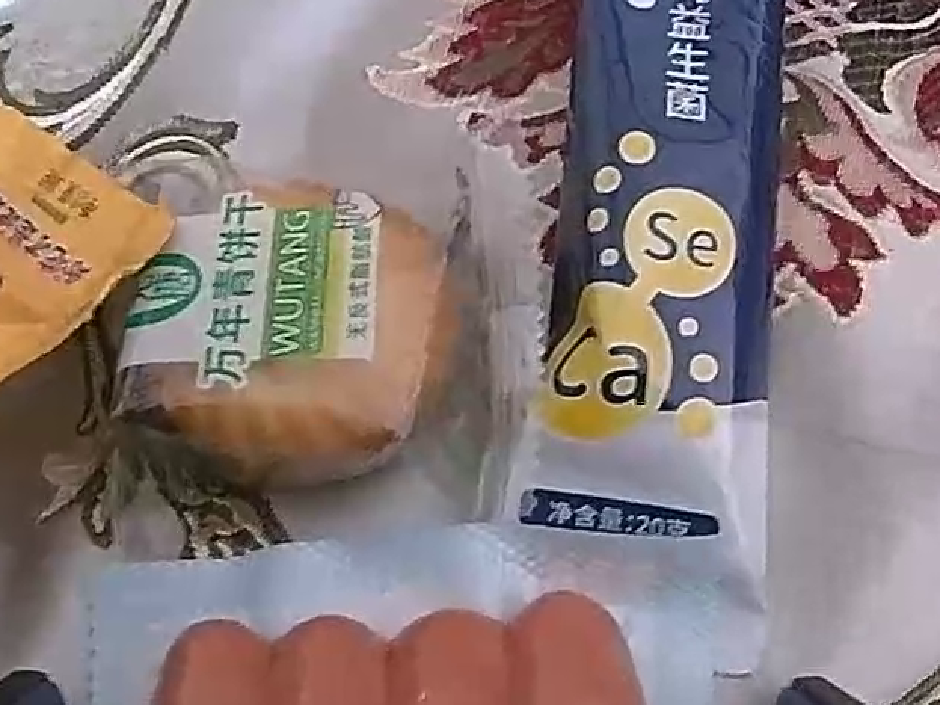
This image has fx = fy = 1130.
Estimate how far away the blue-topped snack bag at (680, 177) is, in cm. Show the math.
Actual span ≈ 3.2 cm
Edges: (565, 173), (776, 182)
Span in the image = sqrt((776 - 565)^2 + (182 - 173)^2) = 211 px
Depth = focal length * actual span / span in the image = 1130 * 3.2 / 211 = 17.1 cm
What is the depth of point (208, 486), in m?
0.17
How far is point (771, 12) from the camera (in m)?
0.17
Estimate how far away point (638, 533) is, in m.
0.16
